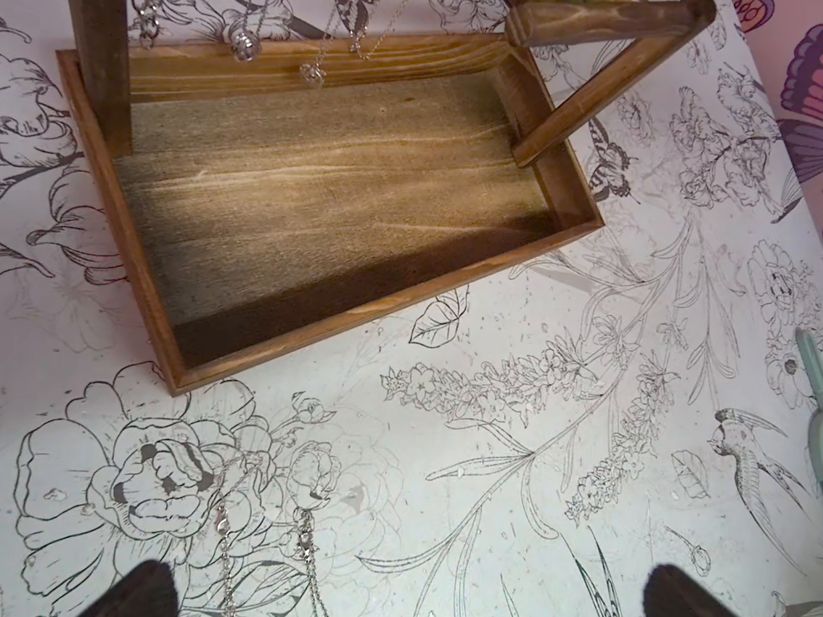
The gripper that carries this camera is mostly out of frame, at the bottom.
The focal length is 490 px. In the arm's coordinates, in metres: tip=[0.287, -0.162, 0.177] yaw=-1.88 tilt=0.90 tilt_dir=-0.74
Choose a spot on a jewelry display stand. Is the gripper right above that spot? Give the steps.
Jewelry display stand: pixel (297, 207)
Where the gripper would land: (252, 530)
Error right in the image ≈ 0.007 m
Error up in the image ≈ 0.164 m
Image right, in the arm's axes = (cos(yaw), sin(yaw)) = (cos(-1.88), sin(-1.88)) = (-0.304, -0.953)
Image up, in the arm's axes = (-sin(yaw), cos(yaw)) = (0.953, -0.304)
Move = error right × image right + error up × image up = 0.007 × (-0.304, -0.953) + 0.164 × (0.953, -0.304) = (0.154, -0.057) m
Target = tip + move = (0.287, -0.162) + (0.154, -0.057) = (0.441, -0.219) m
Distance to move = √(0.154² + (-0.057)²) = 0.164 m
Lined up (within 0.02 m)? 0.164 ≥ 0.02, so no
